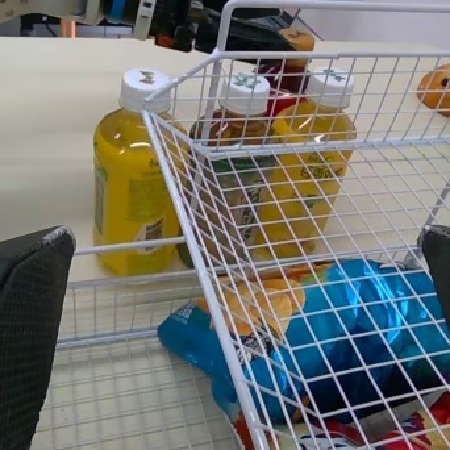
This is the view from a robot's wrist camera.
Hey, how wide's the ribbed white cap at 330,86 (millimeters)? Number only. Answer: 28
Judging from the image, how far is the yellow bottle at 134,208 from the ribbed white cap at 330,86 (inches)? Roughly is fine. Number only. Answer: 6
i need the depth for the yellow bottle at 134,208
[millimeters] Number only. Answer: 323
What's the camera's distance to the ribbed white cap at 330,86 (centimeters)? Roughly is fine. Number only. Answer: 33
